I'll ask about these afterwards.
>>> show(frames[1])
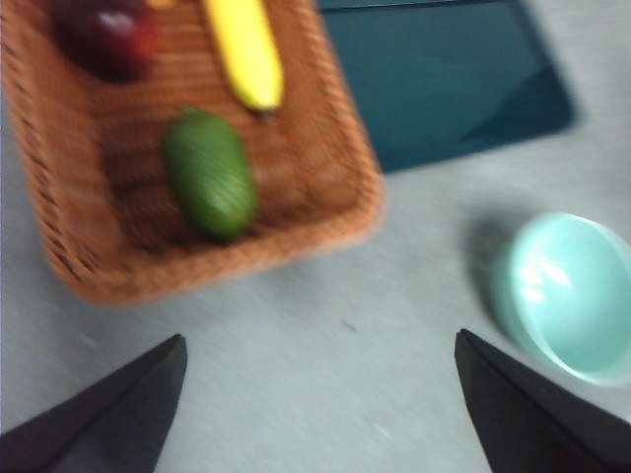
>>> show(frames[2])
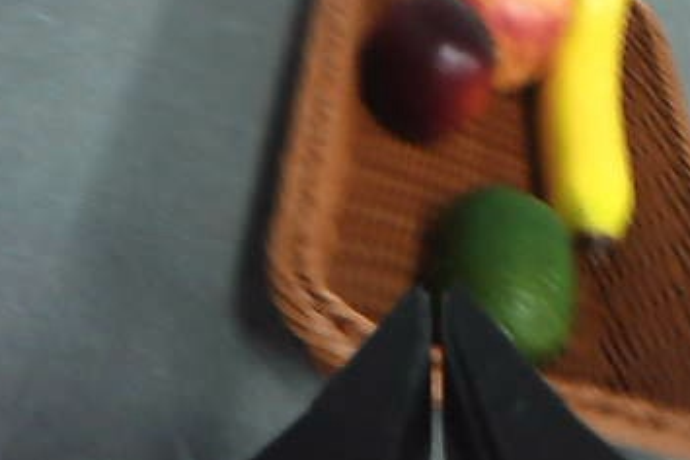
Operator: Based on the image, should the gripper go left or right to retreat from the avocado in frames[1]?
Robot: right
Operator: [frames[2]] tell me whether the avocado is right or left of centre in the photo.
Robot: right
